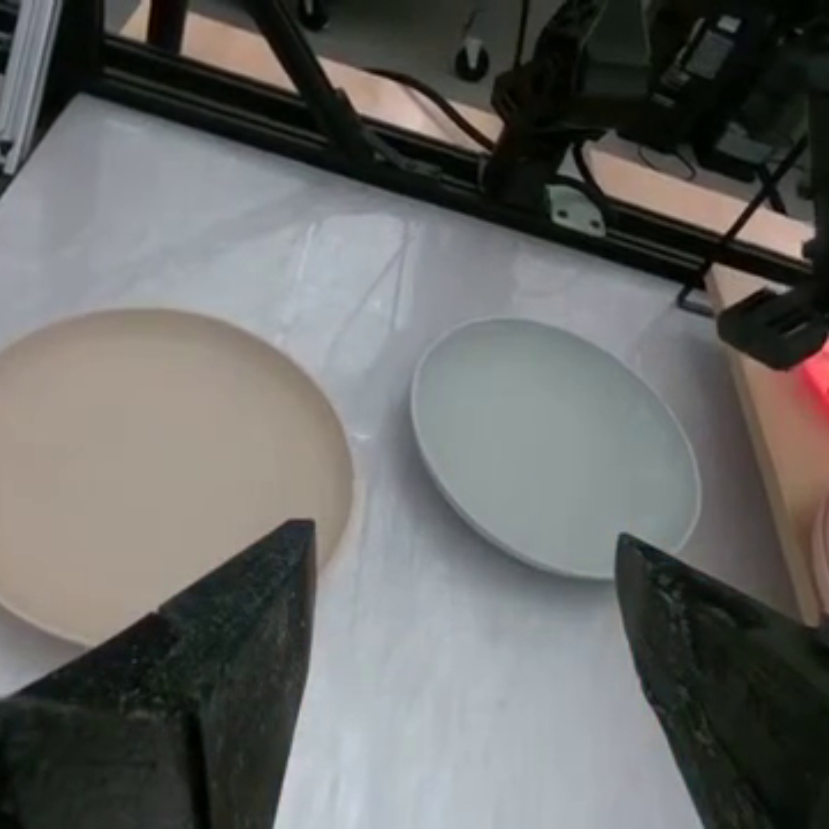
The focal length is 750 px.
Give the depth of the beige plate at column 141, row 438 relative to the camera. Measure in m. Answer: From where the picture was taken, the beige plate is about 0.389 m away.
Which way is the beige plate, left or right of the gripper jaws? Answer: Relative to the end effector, the beige plate falls on the left.
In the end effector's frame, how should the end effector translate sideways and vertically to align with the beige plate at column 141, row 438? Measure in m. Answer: The alignment correction needed for the beige plate at column 141, row 438 in the gripper's own frame is 0.136 m left and 0.091 m down.
